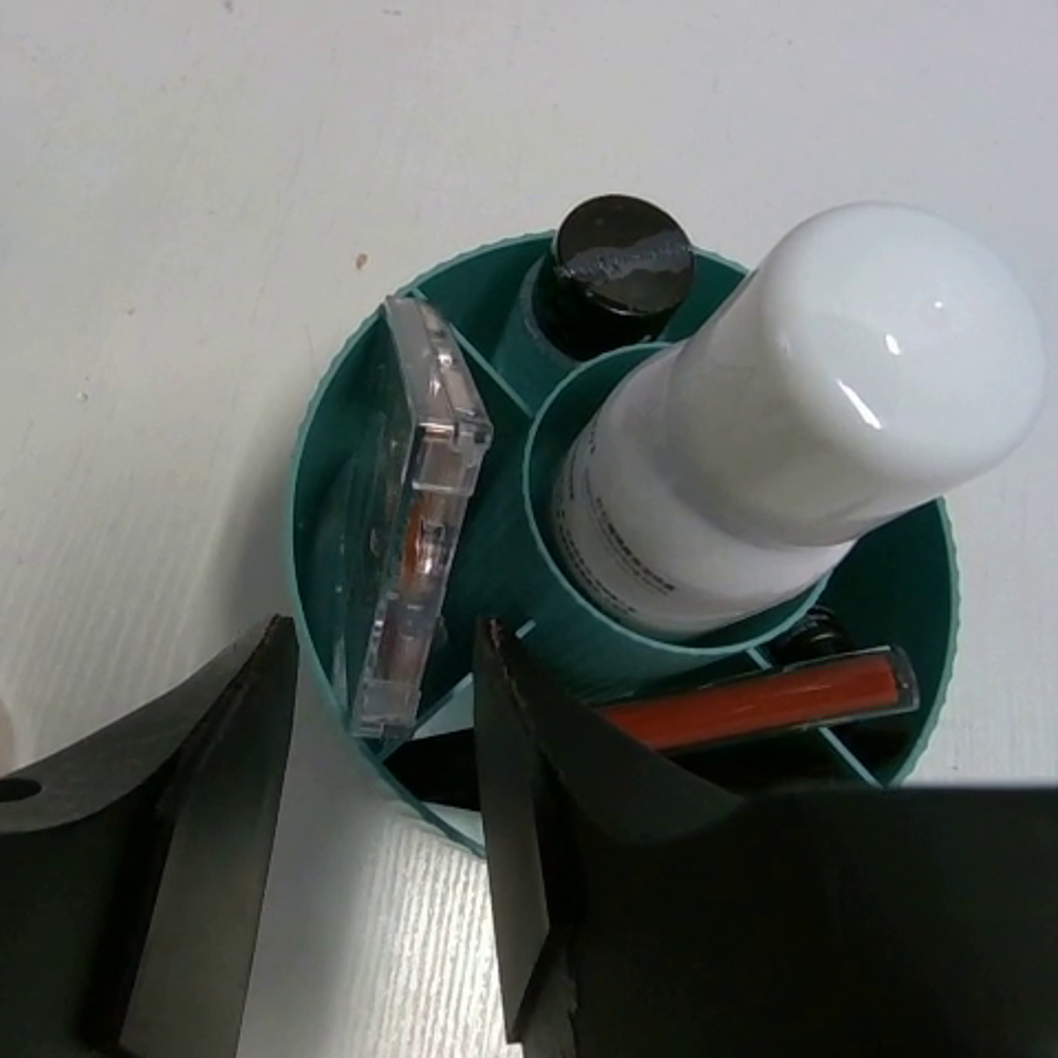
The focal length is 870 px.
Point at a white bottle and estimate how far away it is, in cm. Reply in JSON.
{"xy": [867, 373], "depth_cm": 9.4}
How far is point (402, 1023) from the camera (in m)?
0.235
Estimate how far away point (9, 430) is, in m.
0.268
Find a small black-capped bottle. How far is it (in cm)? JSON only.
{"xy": [611, 281], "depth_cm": 17.0}
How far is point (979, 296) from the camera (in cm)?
9.5
